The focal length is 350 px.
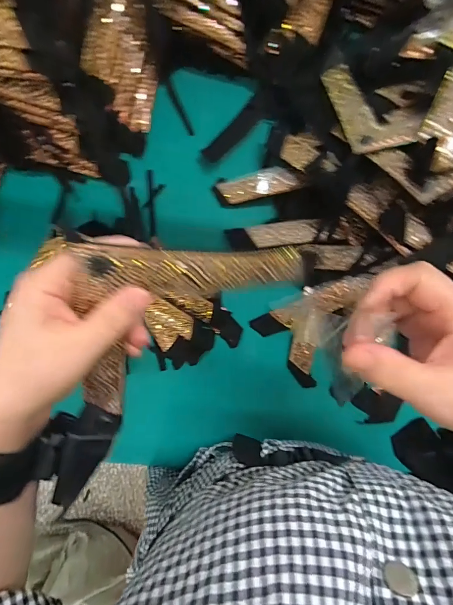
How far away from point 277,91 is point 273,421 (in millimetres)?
435

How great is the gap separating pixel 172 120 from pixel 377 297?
0.390m

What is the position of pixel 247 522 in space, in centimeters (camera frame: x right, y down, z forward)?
(1.1, 11.2, 17.9)

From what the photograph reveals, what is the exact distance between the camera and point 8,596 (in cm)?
21.4

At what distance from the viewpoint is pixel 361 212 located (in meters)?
0.368

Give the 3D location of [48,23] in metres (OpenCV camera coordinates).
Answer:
(-0.205, -0.321, 0.406)

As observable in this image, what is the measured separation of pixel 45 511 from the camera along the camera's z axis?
1137 mm

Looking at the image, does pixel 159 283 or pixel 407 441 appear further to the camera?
pixel 407 441

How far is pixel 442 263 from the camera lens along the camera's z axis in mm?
350

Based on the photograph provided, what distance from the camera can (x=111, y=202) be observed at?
0.460 meters

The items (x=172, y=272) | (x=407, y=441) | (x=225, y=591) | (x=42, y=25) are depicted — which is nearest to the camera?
(x=225, y=591)

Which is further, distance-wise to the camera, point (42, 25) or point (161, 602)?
point (42, 25)

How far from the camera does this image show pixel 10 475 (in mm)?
219

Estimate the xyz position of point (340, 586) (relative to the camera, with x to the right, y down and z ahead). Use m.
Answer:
(0.050, 0.125, 0.155)

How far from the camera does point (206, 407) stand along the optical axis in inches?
19.46

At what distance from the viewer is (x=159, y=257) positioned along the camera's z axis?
0.202 m

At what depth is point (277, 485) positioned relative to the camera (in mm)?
206

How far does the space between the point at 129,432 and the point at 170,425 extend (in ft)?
0.179

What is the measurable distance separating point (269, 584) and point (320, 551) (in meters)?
0.028

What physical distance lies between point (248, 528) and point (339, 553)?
44 millimetres

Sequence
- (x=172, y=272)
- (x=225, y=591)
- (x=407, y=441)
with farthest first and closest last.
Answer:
(x=407, y=441), (x=172, y=272), (x=225, y=591)

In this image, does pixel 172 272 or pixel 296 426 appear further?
pixel 296 426

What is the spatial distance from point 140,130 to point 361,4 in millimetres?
327
